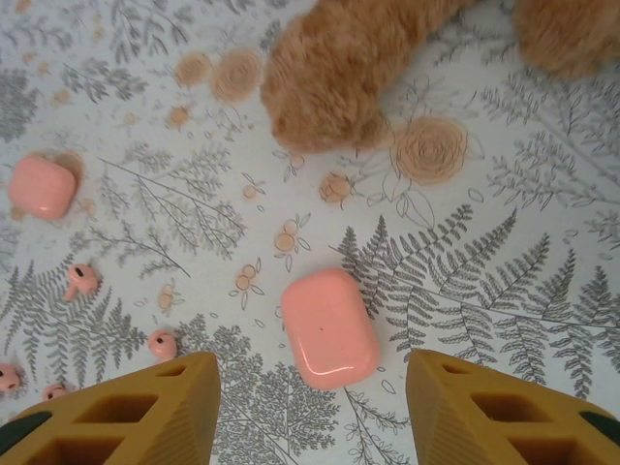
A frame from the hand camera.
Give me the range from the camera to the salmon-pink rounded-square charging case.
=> 7.6 inches
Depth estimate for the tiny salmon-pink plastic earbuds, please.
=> 10.8 inches
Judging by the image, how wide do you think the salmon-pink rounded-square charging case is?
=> 1.7 inches
